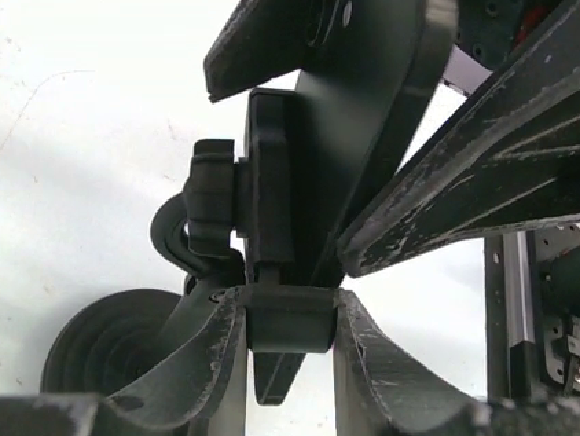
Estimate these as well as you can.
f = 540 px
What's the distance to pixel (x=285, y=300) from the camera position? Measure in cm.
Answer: 13.0 centimeters
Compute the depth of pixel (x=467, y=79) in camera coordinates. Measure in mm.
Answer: 676 millimeters
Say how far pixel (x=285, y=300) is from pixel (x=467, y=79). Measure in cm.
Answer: 62.3 centimeters
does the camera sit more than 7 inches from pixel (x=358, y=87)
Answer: no
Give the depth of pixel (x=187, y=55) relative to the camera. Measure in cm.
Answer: 47.6 centimeters
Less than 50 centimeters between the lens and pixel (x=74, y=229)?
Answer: yes
